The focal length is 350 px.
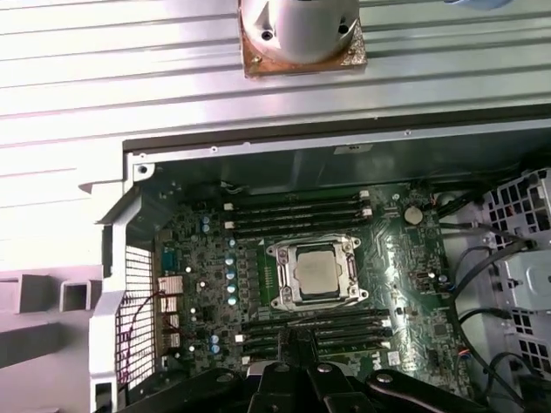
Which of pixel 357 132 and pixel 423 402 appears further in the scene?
pixel 357 132

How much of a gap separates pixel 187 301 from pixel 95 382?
6.29 inches

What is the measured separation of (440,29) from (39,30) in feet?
1.748

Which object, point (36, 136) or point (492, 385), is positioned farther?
point (36, 136)

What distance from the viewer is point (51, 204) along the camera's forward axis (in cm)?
40.2

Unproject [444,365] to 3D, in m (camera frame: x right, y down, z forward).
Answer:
(0.175, 0.165, 0.352)

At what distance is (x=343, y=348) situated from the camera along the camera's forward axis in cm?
35.4

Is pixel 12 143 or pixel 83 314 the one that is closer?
pixel 83 314

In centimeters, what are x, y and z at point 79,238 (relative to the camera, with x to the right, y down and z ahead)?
(-22.5, 3.7, 39.4)

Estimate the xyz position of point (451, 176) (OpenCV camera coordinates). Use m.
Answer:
(0.201, -0.034, 0.393)

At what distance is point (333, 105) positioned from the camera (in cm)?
43.6

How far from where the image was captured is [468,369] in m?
0.359

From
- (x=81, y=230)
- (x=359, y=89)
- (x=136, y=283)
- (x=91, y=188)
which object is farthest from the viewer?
(x=359, y=89)

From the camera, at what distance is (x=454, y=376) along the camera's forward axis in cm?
34.9

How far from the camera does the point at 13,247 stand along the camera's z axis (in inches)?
15.39

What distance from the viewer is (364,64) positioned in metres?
0.442

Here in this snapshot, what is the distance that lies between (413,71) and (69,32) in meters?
0.455

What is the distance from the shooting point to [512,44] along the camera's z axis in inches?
17.83

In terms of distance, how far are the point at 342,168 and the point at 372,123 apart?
3.43 inches

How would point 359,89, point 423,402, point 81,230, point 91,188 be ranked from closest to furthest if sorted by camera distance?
point 423,402
point 91,188
point 81,230
point 359,89

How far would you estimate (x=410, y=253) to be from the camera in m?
0.378

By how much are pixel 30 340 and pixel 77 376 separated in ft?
0.214

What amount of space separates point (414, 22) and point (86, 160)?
0.445 m
